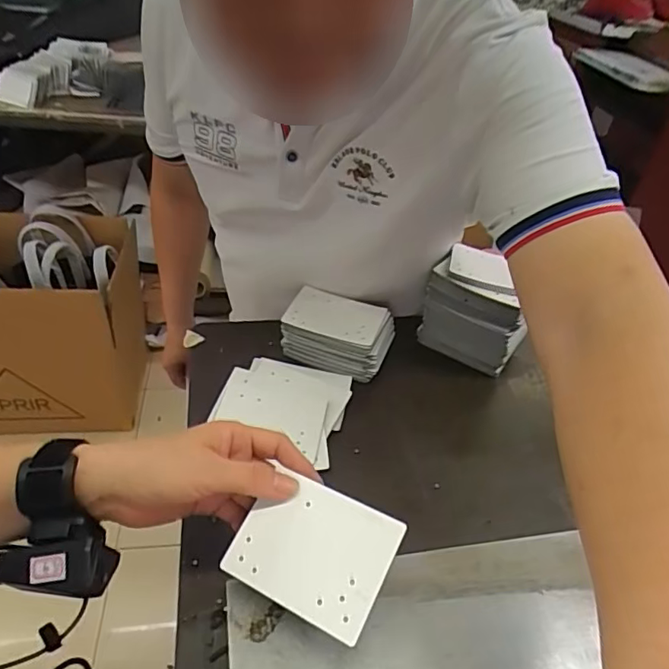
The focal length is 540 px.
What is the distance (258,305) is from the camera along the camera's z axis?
2.414 ft

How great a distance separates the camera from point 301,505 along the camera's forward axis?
36.8 cm

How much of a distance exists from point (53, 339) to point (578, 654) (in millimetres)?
1404

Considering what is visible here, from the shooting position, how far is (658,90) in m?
2.229

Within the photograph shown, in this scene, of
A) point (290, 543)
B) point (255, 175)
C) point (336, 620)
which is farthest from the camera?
point (255, 175)

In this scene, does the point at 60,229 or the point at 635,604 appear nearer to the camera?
the point at 635,604

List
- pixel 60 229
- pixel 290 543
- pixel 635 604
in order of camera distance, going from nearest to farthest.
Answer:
pixel 635 604 < pixel 290 543 < pixel 60 229

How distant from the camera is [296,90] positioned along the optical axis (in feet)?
1.496

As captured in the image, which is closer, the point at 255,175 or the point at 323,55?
the point at 323,55

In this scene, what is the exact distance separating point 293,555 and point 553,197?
30.6 cm

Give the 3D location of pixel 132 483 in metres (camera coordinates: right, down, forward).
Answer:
(-0.126, 0.093, 0.338)

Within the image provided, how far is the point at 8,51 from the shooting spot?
4.814 feet

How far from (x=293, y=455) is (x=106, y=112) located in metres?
1.302

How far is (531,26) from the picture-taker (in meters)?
0.449

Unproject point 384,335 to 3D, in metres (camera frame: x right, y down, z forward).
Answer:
(0.054, 0.001, 0.586)

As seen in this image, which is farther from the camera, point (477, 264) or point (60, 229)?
point (60, 229)

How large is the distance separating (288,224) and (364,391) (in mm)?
217

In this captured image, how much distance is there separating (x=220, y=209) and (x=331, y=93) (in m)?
0.258

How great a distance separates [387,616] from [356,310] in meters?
0.328

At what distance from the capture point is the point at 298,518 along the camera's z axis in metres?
0.365

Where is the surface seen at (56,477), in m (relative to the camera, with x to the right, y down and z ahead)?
(-0.173, 0.089, 0.336)

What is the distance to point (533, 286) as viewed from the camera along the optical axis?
387mm

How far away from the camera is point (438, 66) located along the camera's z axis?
0.491 m
